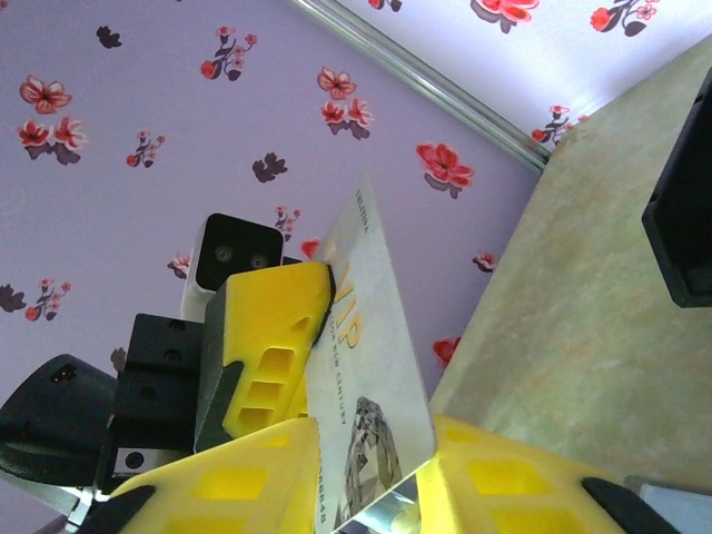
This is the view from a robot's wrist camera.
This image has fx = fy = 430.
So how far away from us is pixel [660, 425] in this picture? 0.289 m
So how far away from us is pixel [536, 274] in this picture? 0.558 m
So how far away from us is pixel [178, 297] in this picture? 0.658 m
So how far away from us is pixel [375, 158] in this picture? 0.765 m
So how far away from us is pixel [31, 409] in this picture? 0.203 m
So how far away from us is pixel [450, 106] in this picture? 0.795 m
